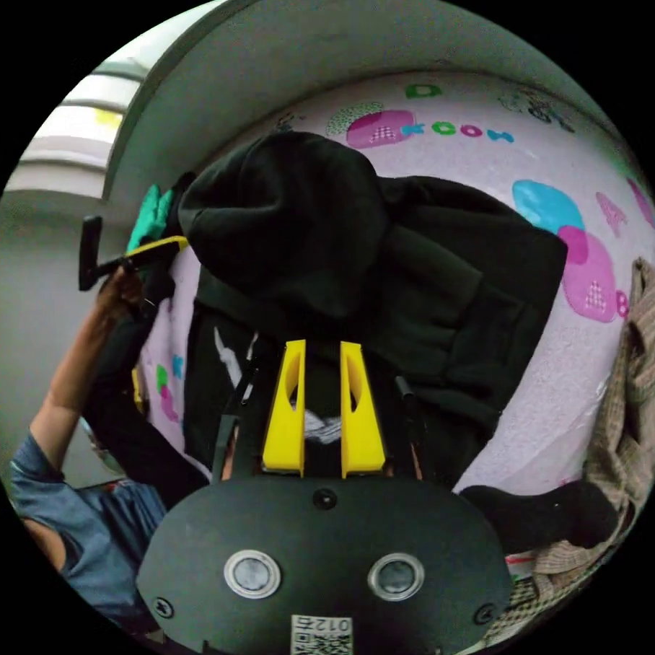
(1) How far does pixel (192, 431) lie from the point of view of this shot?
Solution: 41.3 centimeters, roughly.
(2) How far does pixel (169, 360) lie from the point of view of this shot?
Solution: 53.0 centimeters, roughly.
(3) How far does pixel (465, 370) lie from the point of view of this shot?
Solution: 16.8 centimeters, roughly.
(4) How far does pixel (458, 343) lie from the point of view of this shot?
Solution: 17.6 centimeters, roughly.
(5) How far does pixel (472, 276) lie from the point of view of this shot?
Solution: 16.8 centimeters, roughly.
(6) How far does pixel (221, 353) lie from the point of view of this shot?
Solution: 37.4 centimeters, roughly.
